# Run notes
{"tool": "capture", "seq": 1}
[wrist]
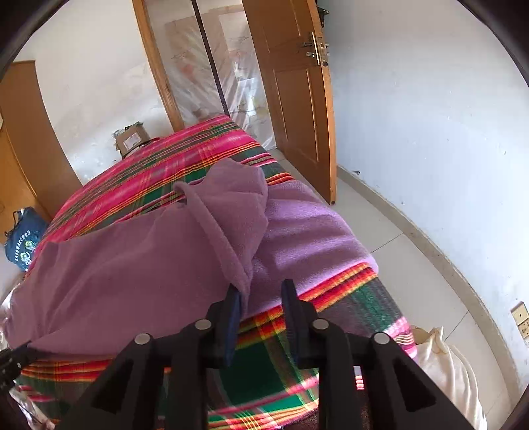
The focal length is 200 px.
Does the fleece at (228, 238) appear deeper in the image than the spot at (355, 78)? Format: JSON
{"result": false}
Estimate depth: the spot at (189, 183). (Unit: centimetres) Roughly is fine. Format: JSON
{"result_cm": 28}
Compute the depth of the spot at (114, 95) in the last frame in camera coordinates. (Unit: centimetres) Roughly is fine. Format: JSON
{"result_cm": 90}
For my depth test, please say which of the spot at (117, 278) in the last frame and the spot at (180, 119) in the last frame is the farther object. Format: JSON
{"result": "spot at (180, 119) in the last frame"}
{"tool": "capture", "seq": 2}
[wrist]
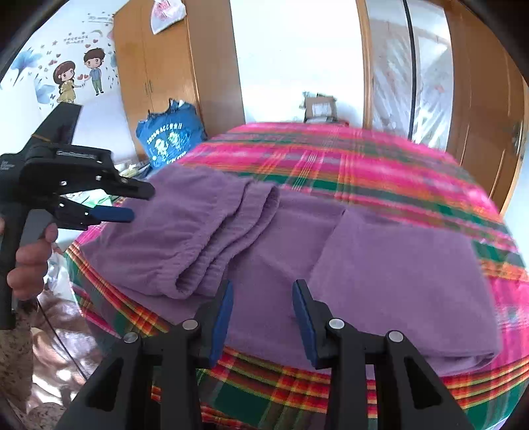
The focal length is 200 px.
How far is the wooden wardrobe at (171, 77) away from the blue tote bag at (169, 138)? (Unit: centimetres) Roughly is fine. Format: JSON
{"result_cm": 61}
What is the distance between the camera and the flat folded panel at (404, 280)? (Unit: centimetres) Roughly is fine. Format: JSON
{"result_cm": 13}
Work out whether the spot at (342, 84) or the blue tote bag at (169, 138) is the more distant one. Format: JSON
{"result": "spot at (342, 84)"}
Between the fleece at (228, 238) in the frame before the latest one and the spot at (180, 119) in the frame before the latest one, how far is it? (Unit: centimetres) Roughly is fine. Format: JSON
{"result_cm": 153}
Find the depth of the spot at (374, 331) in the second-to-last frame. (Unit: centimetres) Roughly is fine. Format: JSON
{"result_cm": 10}
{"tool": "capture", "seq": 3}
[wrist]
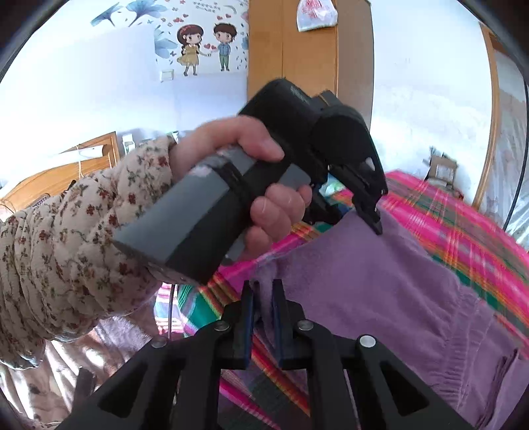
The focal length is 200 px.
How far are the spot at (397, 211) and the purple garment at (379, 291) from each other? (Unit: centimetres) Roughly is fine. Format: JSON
{"result_cm": 24}
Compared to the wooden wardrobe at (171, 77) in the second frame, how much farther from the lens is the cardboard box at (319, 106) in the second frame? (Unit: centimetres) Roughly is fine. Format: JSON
{"result_cm": 24}
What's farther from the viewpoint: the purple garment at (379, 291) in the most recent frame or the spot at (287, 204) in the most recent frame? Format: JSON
{"result": "purple garment at (379, 291) in the most recent frame"}
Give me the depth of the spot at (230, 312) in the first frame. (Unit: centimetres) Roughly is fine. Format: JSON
{"result_cm": 9}
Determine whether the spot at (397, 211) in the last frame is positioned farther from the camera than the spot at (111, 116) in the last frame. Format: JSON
{"result": false}
